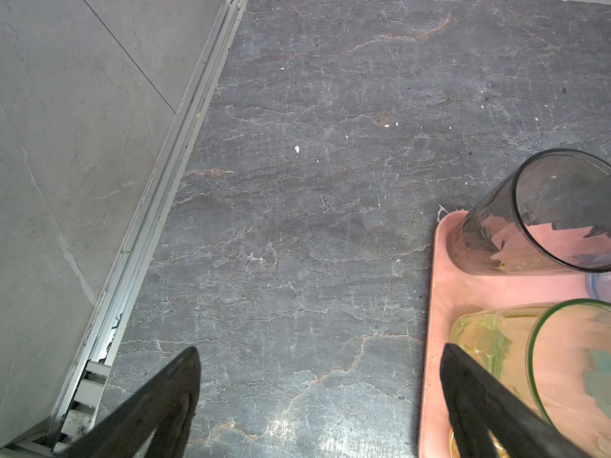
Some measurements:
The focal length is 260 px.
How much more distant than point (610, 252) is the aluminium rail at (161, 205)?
The depth of the aluminium rail at (161, 205) exceeds that of point (610, 252) by 20.0 cm.
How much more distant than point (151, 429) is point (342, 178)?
The depth of point (342, 178) exceeds that of point (151, 429) by 26.4 cm.
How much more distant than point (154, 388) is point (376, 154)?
The depth of point (376, 154) exceeds that of point (154, 388) by 26.3 cm.
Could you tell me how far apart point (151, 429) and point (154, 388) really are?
The distance of point (151, 429) from point (154, 388) is about 0.9 cm.
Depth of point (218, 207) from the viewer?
Seen from the camera, point (218, 207) lies at a depth of 34.6 cm.
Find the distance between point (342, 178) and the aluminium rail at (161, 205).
A string stretched from point (342, 178) to the aluminium rail at (161, 205) would measure 24.7 cm.
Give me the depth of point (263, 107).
The camera is separated from point (263, 107) by 37.8 cm.
